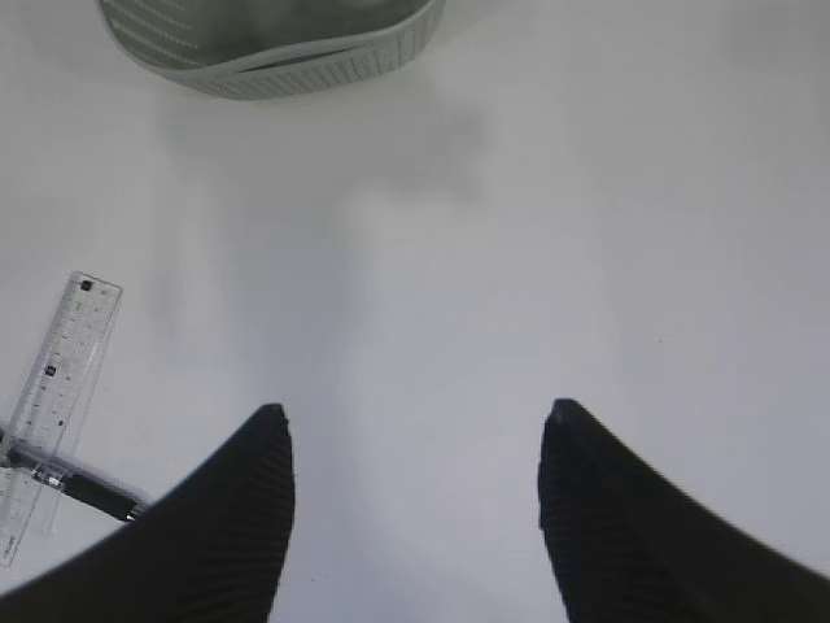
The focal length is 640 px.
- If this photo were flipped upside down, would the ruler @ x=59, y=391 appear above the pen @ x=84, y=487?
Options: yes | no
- no
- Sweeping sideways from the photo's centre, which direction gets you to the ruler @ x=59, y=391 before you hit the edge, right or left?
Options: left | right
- left
